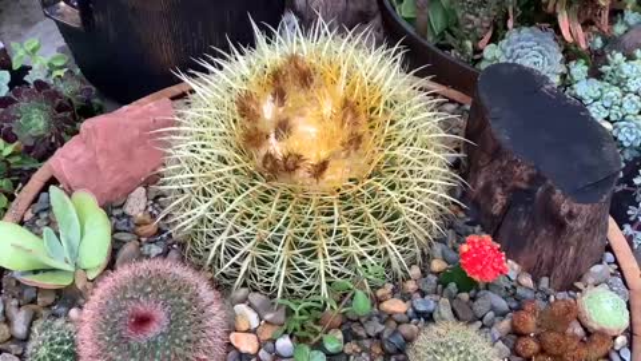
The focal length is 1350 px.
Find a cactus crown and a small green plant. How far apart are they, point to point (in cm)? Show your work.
Cactus crown: at (307, 163), depth ~ 122.4 cm
Small green plant: at (322, 305), depth ~ 128.2 cm
Offset in the image plane ~ 13.4 cm
Depth offset = 128.2 - 122.4 = 5.8 cm
Total distance = sqrt(offset in the image plane**2 + depth offset**2) = sqrt(13.4**2 + 5.8**2) = 14.6 cm
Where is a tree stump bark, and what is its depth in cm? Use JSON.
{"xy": [540, 174], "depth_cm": 129.1}
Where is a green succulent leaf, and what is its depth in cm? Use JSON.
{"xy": [91, 231], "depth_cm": 131.9}
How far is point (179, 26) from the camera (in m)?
1.572
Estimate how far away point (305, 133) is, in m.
1.254
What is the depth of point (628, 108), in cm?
164.4
